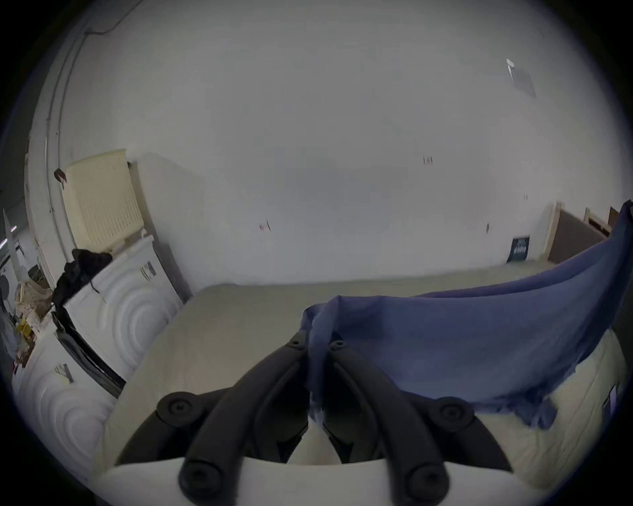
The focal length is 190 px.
Prompt: depth from camera for point (x=286, y=217)
Reply in plain English.
Response: It's 697 mm away.

Prompt: Tell me how far it is between point (x=159, y=298) and point (x=294, y=130). Reply in plain English.
Response: Roughly 959 mm in a straight line.

Prompt: distance from camera to point (x=159, y=298)? Reply in plain English.
Response: Roughly 710 mm.

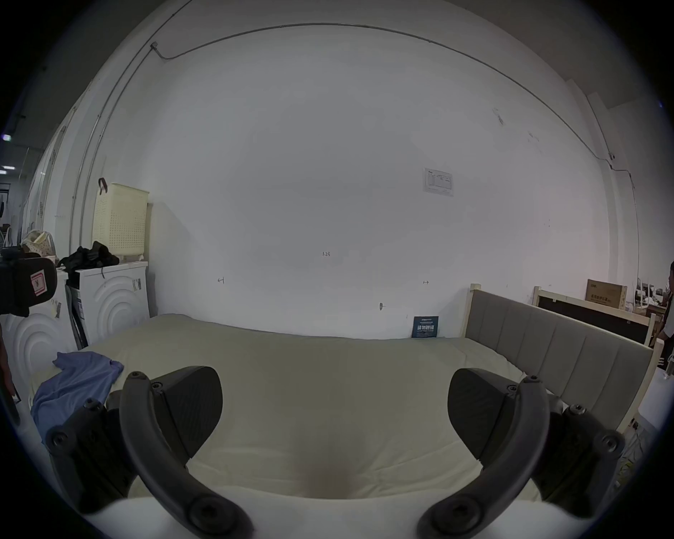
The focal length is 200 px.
Prompt: depth from camera for point (x=397, y=210)
Reply in plain English.
Response: It's 1103 mm away.

Prompt: Tell me how far it is between point (x=449, y=334) and point (x=397, y=210). Reply in plain English.
Response: Roughly 864 mm in a straight line.

Prompt: distance from camera to point (x=449, y=334)? Reply in plain English.
Response: Roughly 1170 mm.

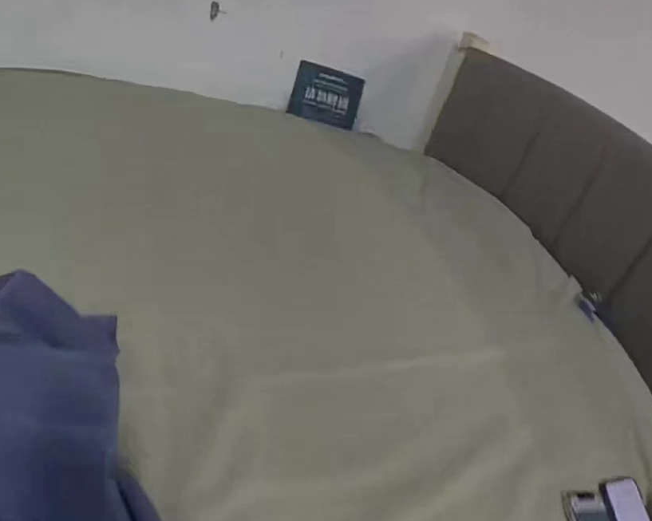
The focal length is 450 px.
Prompt: depth from camera for point (x=454, y=6)
Reply in plain English.
Response: It's 1047 mm away.

Prompt: Tell me how far it is between point (x=83, y=108) and point (x=272, y=353). Reply in plain English.
Response: Roughly 525 mm in a straight line.

Prompt: distance from camera to point (x=216, y=305)? Reply in plain English.
Response: Roughly 336 mm.

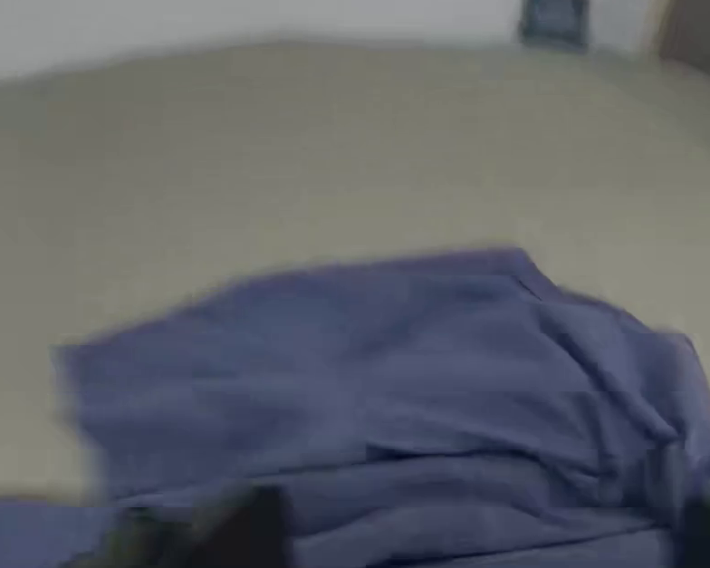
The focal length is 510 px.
Prompt: depth from camera for point (x=511, y=107)
Reply in plain English.
Response: It's 653 mm away.

Prompt: Tell me how far it is between point (x=290, y=334) and point (x=328, y=62). Reply in plain English.
Response: Roughly 562 mm in a straight line.

Prompt: distance from camera to point (x=462, y=556)? Reply in plain English.
Response: Roughly 221 mm.

